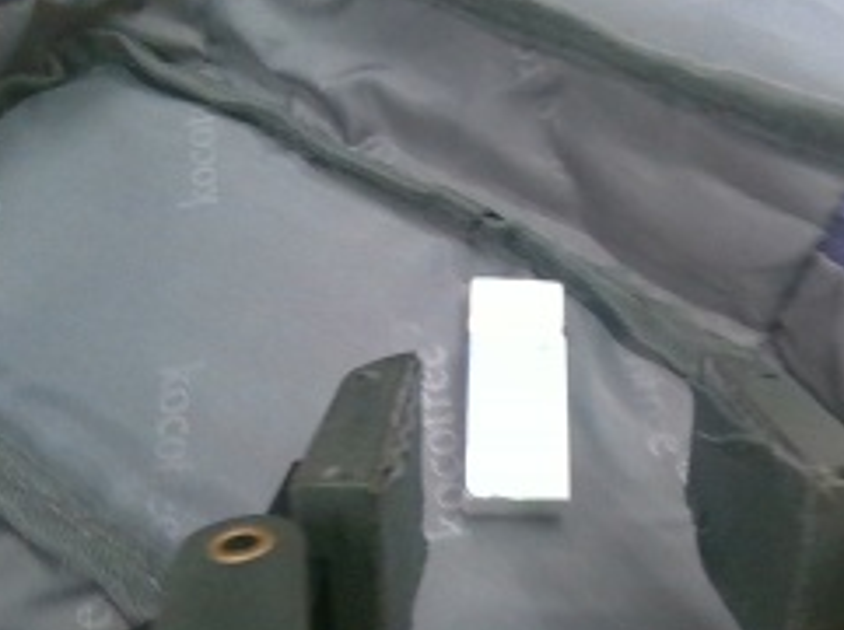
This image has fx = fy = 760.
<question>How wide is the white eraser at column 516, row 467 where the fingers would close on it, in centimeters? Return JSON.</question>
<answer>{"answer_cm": 1.7}</answer>
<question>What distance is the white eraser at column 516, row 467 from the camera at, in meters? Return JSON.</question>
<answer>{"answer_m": 0.127}</answer>
